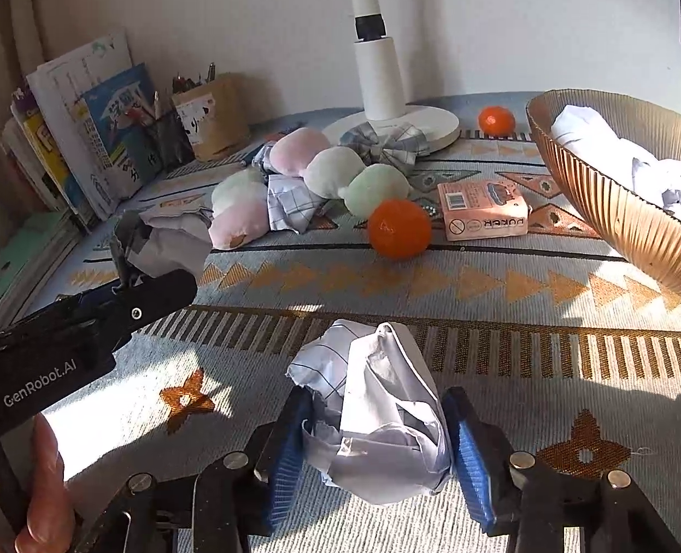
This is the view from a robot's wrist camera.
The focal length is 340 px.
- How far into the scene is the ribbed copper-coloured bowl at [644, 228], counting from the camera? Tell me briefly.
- The camera is 100 millimeters from the ribbed copper-coloured bowl at [644, 228].
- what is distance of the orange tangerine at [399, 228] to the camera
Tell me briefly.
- It's roughly 190 millimeters from the lens.
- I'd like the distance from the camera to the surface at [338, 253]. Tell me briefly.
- Its depth is about 227 millimeters.
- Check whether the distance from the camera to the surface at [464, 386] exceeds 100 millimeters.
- yes
